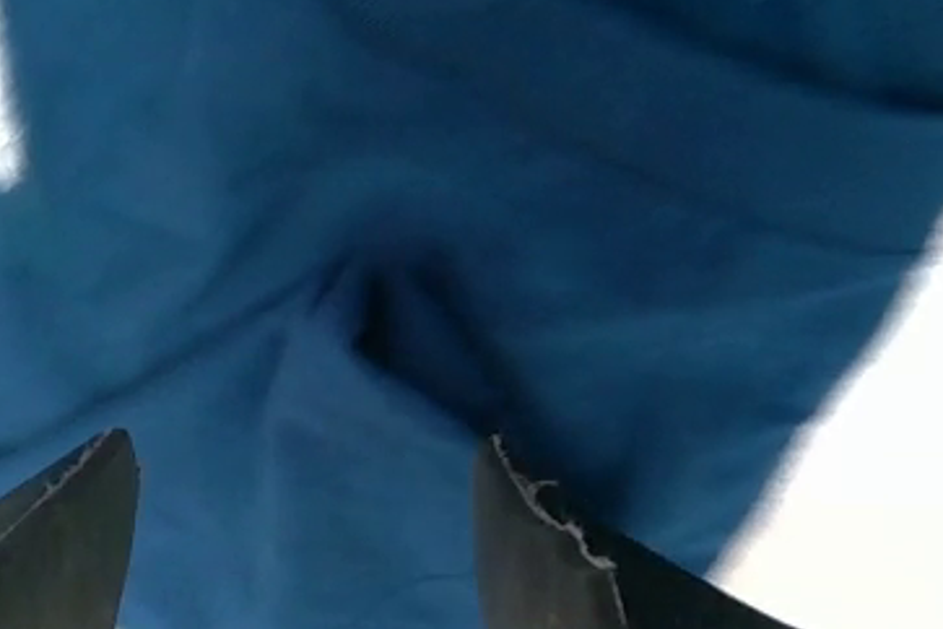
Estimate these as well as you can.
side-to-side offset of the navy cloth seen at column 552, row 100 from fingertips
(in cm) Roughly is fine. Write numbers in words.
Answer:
right: four centimetres
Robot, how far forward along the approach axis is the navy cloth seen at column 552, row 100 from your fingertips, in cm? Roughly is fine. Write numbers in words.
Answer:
five centimetres
